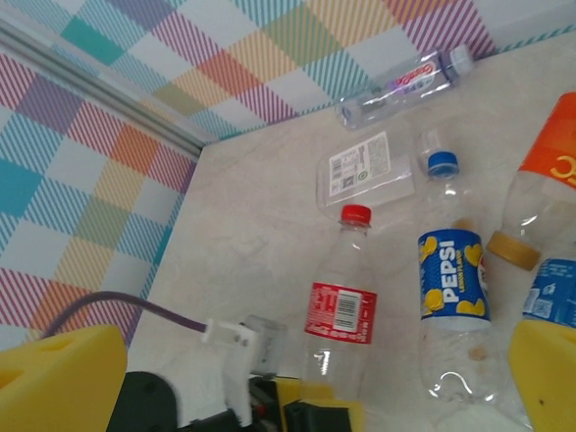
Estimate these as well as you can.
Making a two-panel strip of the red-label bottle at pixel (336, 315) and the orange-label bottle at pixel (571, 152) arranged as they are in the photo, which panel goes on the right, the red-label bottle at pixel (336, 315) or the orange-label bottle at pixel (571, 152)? The orange-label bottle
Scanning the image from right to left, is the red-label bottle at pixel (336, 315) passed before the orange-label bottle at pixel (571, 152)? No
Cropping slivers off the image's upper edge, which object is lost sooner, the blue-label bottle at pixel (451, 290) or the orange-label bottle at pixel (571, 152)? The orange-label bottle
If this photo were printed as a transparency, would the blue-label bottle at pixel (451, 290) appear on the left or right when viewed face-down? Left
